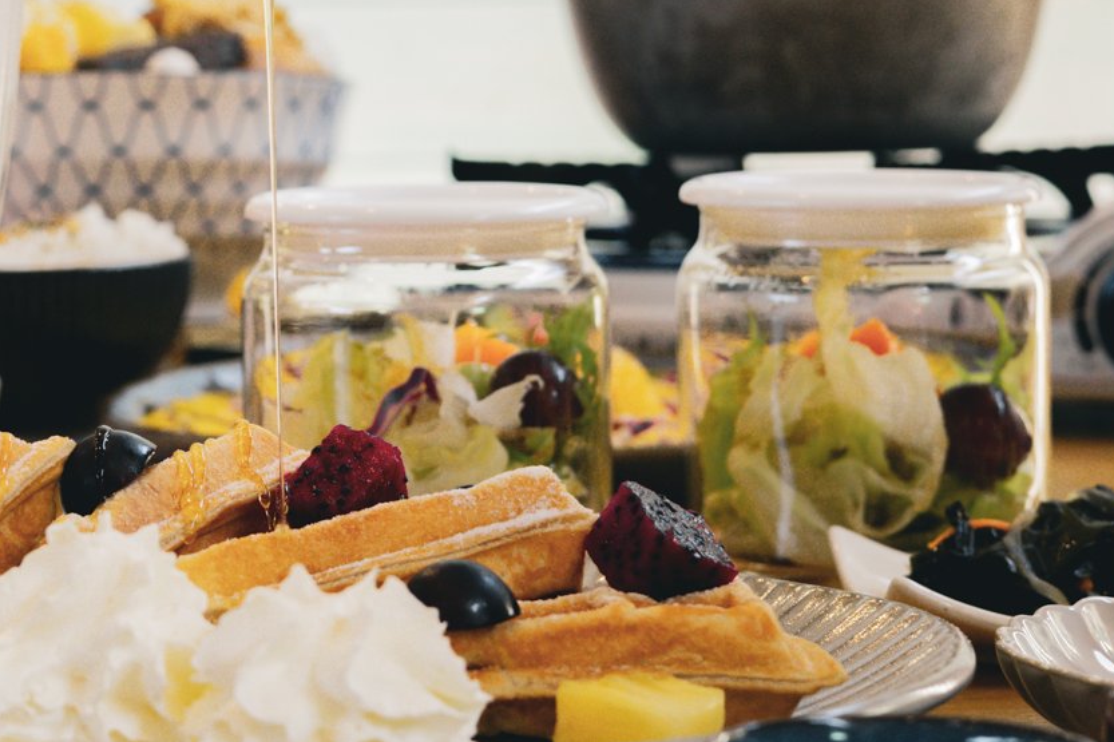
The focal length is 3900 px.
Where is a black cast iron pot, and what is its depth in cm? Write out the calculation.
Location: (807, 42)
Opposite edges: (589, 47), (1037, 24)
Size in the image = √((1037 − 589)² + (47 − 24)²) = 449 px
Physical size ≈ 17.0 cm
Depth = focal length × physical size ÷ size in the image = 3900 × 17.0 ÷ 449 = 147.7 cm
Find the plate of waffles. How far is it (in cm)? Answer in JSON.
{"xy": [252, 635], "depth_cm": 74.2}
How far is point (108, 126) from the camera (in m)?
1.591
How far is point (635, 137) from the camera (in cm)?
155.2
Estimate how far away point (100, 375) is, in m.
1.313
